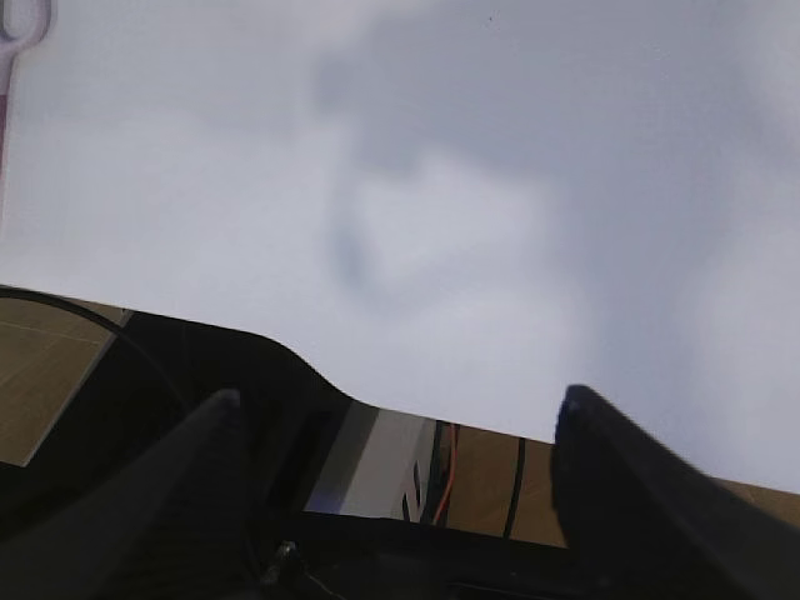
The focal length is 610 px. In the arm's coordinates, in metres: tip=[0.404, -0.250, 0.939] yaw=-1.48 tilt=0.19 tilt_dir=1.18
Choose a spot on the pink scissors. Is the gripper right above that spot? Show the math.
Pink scissors: at (13, 46)
Where the gripper would land: (447, 222)
Offset right in the image ≈ -0.184 m
Offset up in the image ≈ 0.069 m
Image right, in the arm's axes = (cos(yaw), sin(yaw)) = (cos(-1.48), sin(-1.48)) = (0.091, -0.996)
Image up, in the arm's axes = (-sin(yaw), cos(yaw)) = (0.996, 0.091)
Move = offset right · image right + offset up · image up = -0.184 · (0.091, -0.996) + 0.069 · (0.996, 0.091) = (0.052, 0.190) m
Goal = tip + move = (0.404, -0.250) + (0.052, 0.190) = (0.456, -0.060) m
Distance to move = √(0.052² + 0.190²) = 0.197 m
Lined up (within 0.02 m)? 0.197 ≥ 0.02, so no
